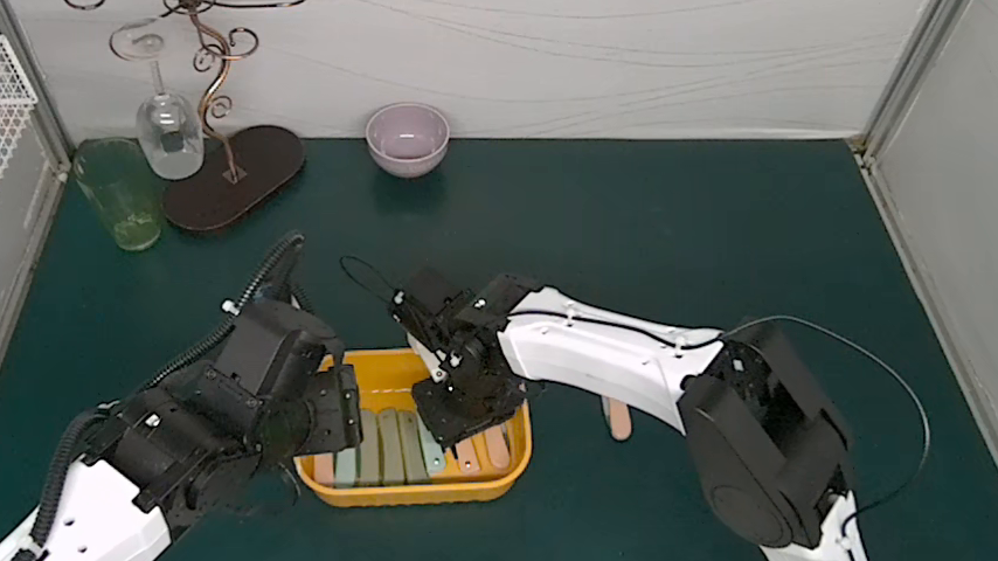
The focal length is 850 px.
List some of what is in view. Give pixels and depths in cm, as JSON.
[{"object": "bronze scroll cup stand", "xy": [238, 180], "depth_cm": 117.9}]
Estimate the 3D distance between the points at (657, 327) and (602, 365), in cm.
4.8
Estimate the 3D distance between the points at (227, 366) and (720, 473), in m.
0.331
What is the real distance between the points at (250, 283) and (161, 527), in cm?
16.4
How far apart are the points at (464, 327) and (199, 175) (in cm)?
43.2
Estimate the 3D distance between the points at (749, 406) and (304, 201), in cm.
74.4
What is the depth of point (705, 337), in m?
0.593
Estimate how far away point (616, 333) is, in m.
0.635
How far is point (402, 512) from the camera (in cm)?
89.7
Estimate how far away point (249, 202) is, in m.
1.153
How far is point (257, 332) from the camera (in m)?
0.571
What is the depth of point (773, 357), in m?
0.568
